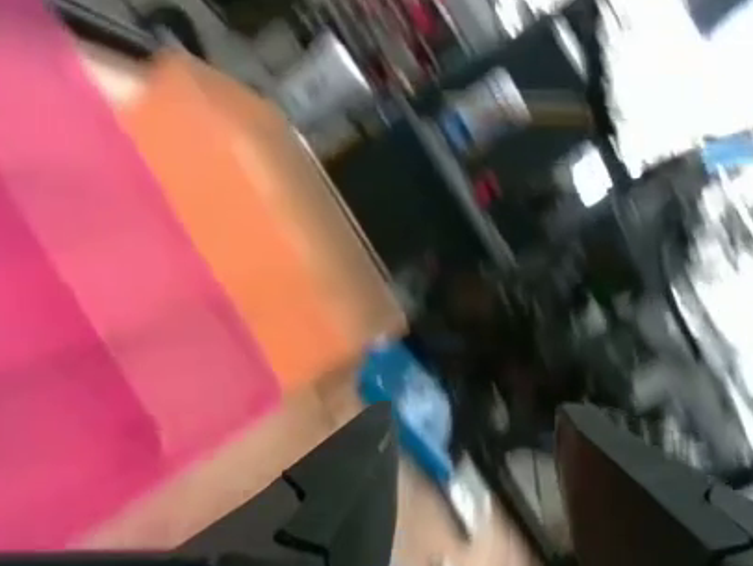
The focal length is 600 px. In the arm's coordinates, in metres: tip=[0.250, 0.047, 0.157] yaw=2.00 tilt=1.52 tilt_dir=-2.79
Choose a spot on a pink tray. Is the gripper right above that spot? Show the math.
Pink tray: at (51, 301)
Spot straight below the gripper: below the picture
Error right in the picture ~ -0.065 m
Error up in the picture ~ 0.137 m
Picture right, in the arm's axes = (cos(yaw), sin(yaw)) = (cos(2.00), sin(2.00)) = (-0.416, 0.909)
Picture up, in the arm's axes = (-sin(yaw), cos(yaw)) = (-0.909, -0.416)
Move = error right * picture right + error up * picture up = -0.065 * (-0.416, 0.909) + 0.137 * (-0.909, -0.416) = (-0.097, -0.116) m
Goal = tip + move = (0.250, 0.047) + (-0.097, -0.116) = (0.153, -0.069) m
Distance to move = sqrt((-0.097)**2 + (-0.116)**2) = 0.151 m
Lined up (within 0.02 m)? 0.151 >= 0.02, so no
